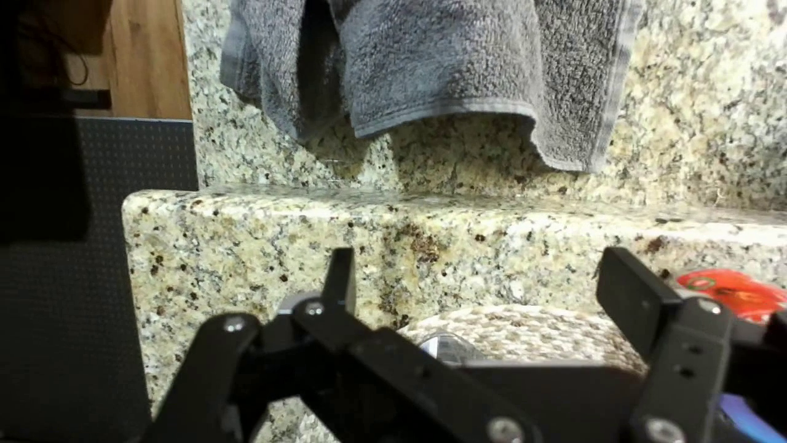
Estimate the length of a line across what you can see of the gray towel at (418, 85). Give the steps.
Physical size ≈ 34.4 cm
Opposite edges: (229, 85), (622, 85)
Size in pixels = 622 - 229 = 393 px
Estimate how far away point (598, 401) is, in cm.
8.7
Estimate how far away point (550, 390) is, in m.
0.090
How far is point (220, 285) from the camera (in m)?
0.358
